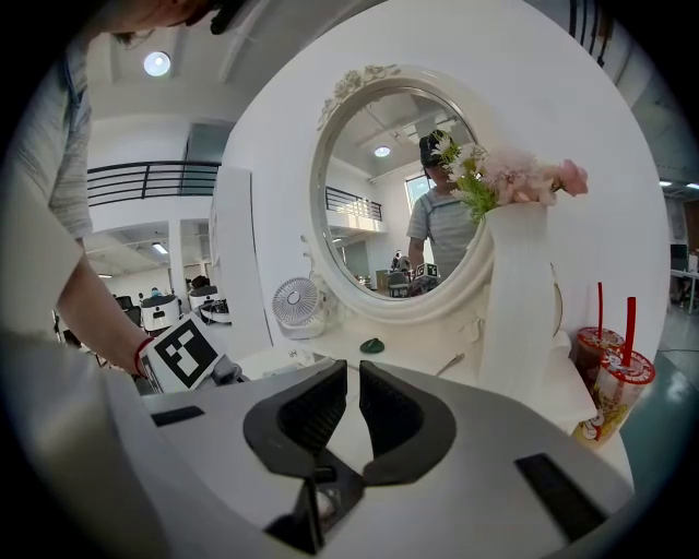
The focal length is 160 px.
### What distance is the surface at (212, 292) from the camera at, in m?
1.944 meters, roughly.

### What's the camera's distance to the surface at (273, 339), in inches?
It's 44.9 inches away.

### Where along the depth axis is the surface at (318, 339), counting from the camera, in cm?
45.7 centimeters, roughly.

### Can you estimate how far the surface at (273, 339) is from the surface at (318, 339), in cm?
I'd say 88.9 centimeters.

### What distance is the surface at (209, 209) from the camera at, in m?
2.495 meters, roughly.

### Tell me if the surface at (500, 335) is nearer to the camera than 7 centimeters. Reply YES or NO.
NO.

